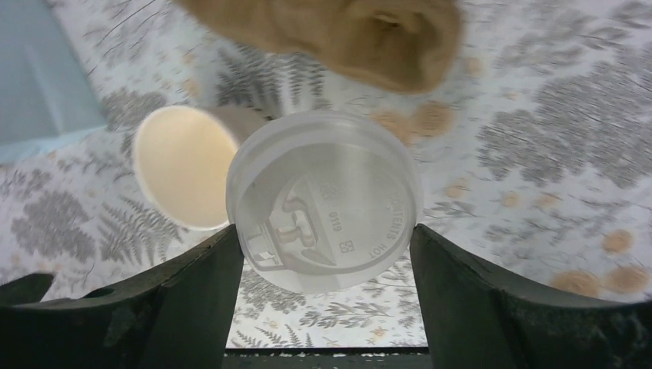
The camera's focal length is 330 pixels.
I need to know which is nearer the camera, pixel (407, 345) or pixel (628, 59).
It looks like pixel (628, 59) is nearer.
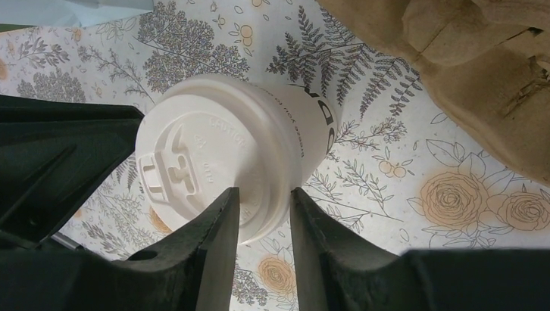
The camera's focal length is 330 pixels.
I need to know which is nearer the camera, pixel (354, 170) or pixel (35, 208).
It looks like pixel (35, 208) is nearer.
